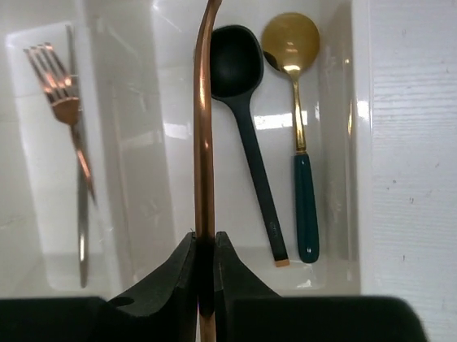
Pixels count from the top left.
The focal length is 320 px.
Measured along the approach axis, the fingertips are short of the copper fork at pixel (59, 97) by 15.1 cm.
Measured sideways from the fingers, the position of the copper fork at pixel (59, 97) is 12.6 cm to the left.
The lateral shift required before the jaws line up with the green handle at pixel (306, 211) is 6.9 cm to the right.
